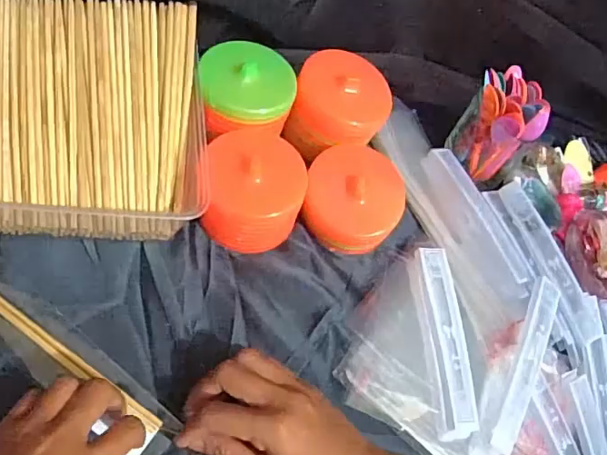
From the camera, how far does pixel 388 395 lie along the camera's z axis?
0.405m

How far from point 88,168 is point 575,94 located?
0.564m

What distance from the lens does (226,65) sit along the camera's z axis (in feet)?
1.435

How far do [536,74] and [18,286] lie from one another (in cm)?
57.5

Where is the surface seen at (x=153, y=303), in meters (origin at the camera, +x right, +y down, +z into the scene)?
(-0.108, 0.054, 0.392)

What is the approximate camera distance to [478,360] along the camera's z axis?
1.489 ft

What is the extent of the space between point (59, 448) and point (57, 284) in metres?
0.153

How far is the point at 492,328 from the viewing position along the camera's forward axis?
0.466m

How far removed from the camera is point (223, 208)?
16.14 inches

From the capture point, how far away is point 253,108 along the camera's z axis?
0.441 m

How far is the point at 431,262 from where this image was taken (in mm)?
472

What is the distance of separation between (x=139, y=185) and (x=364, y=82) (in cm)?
20.8

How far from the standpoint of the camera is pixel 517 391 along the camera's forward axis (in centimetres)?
42.4

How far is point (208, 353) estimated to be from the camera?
0.384 metres

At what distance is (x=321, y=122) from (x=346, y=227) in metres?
0.090

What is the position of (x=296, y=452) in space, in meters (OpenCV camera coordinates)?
(0.000, 0.126, 0.304)

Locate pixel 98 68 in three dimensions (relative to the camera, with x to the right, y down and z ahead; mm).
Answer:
(-148, -128, 403)
